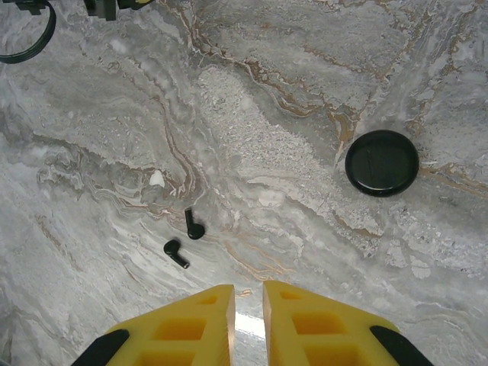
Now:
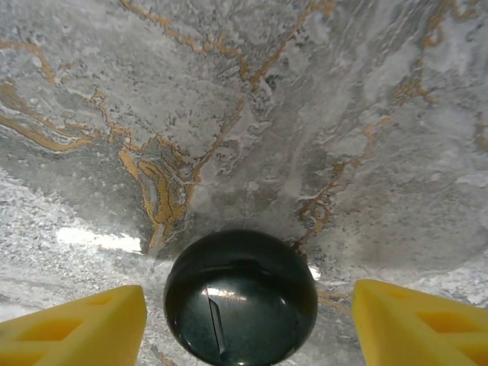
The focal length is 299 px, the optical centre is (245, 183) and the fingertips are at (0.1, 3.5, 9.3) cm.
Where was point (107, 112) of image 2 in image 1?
[324, 98]
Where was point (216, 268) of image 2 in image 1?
[369, 140]
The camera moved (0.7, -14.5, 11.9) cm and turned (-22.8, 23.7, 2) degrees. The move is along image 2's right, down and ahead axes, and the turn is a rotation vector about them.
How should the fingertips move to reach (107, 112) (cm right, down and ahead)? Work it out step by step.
In image 1: (324, 98)
Lens distortion: small
Corrected for the turn = (324, 98) rotated by (22.8, -23.7, -2) degrees = (194, -55)
Parallax in y = -55 − 112 = -167 px
Pixels from centre = -55 − 183 = -238 px
Depth = (focal length × move down − pixels from centre × move ahead) / parallax = (299 × (-14.5) − (-238) × 11.9) / (-167) = (-4335.5 − (-2832.2)) / (-167) = -1503.3 / (-167) = 9.0 cm
Right of the camera = (x − centre x) × depth / focal length = (107 − 245) × 9.0 / 299 = -4.2 cm
Down from the camera = (y − centre y) × depth / focal length = (112 − 183) × 9.0 / 299 = -2.1 cm
Offset = (right, down, depth) − fingertips = (-4.2, -2.1, 9.0) − (0.1, 3.5, 9.3) = (-4.3, -5.6, -0.3) cm
Would the fingertips close on that exact spot? no
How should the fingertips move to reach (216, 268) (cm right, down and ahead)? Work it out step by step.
In image 1: (369, 140)
Lens distortion: small
Corrected for the turn = (369, 140) rotated by (22.8, -23.7, -2) degrees = (241, 9)
Parallax in y = 9 − 268 = -259 px
Pixels from centre = 9 − 183 = -174 px
Depth = (focal length × move down − pixels from centre × move ahead) / parallax = (299 × (-14.5) − (-174) × 11.9) / (-259) = (-4335.5 − (-2070.6)) / (-259) = -2264.9 / (-259) = 8.7 cm
Right of the camera = (x − centre x) × depth / focal length = (216 − 245) × 8.7 / 299 = -0.8 cm
Down from the camera = (y − centre y) × depth / focal length = (268 − 183) × 8.7 / 299 = 2.5 cm
Offset = (right, down, depth) − fingertips = (-0.8, 2.5, 8.7) − (0.1, 3.5, 9.3) = (-0.9, -1.0, -0.6) cm
Would the fingertips close on that exact spot? maybe
